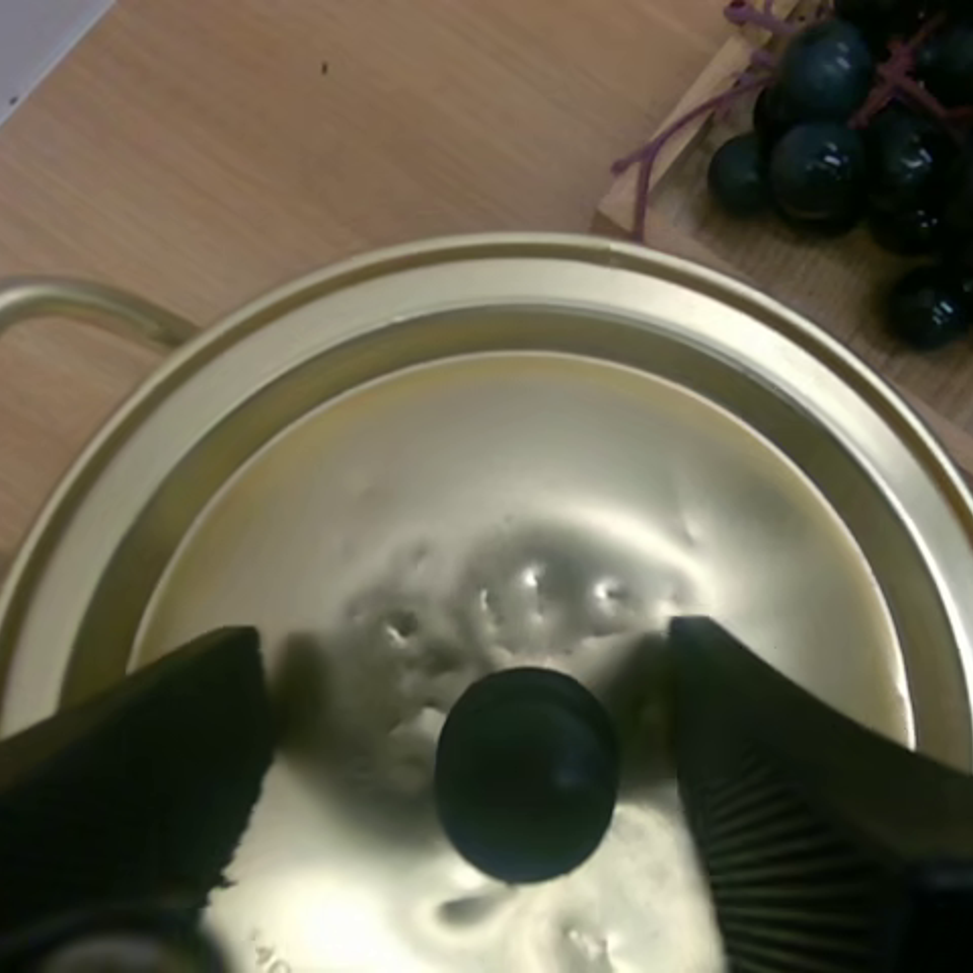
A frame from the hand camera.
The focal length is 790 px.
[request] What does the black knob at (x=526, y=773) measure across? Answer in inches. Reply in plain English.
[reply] From the image, the width of the black knob at (x=526, y=773) is estimated at 0.9 in.
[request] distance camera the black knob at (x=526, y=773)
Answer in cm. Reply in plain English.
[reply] Along the camera's viewing axis, the black knob at (x=526, y=773) is 9.7 cm out.
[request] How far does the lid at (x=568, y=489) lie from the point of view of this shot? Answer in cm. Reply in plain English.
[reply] In this image, the depth of the lid at (x=568, y=489) is roughly 13.1 cm.
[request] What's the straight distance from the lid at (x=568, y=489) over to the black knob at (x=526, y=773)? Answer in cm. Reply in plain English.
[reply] Straight-line distance, the lid at (x=568, y=489) to the black knob at (x=526, y=773): 4.9 cm.
